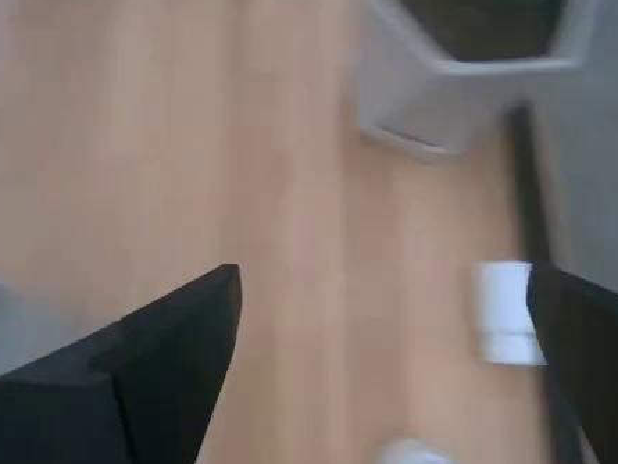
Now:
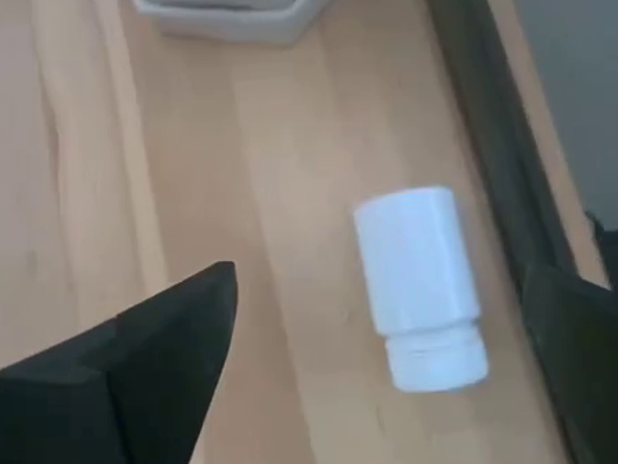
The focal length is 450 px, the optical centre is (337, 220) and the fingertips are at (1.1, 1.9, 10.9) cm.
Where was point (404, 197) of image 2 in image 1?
[496, 266]
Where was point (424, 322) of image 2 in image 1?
[502, 330]
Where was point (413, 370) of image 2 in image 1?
[496, 350]
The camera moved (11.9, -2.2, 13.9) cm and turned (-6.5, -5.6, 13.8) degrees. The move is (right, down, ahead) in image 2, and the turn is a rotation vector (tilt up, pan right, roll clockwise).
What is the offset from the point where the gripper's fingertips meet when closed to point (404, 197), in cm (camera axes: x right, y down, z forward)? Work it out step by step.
Same point in image 1: (496, 266)
Lens distortion: small
Corrected for the turn = (496, 266) rotated by (6.5, 5.6, -13.8) degrees = (548, 170)
Parallax in x = 548 - 404 = 144 px
Pixels from centre = 548 - 337 = 211 px
Depth = (focal length * move right - pixels from centre * move ahead) / parallax = (450 * 11.9 - 211 * 13.9) / 144 = (5355 - 2932.9) / 144 = 2422.1 / 144 = 16.8 cm
Right of the camera = (x - centre x) * depth / focal length = (404 - 337) * 16.8 / 450 = 2.5 cm
Down from the camera = (y - centre y) * depth / focal length = (197 - 220) * 16.8 / 450 = -0.9 cm
Offset = (right, down, depth) - fingertips = (2.5, -0.9, 16.8) - (1.1, 1.9, 10.9) = (1.4, -2.8, 5.9) cm
Would closing now pinch that exact spot? no
